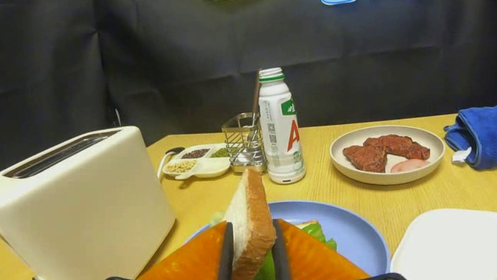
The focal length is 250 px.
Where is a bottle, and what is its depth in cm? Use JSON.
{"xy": [275, 104], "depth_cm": 36.1}
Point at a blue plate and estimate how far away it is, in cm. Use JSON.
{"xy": [361, 245], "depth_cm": 19.9}
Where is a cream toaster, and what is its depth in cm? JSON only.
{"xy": [74, 204], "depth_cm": 15.4}
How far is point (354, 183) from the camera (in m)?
0.343
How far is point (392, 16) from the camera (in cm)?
55.3
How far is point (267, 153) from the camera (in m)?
0.394
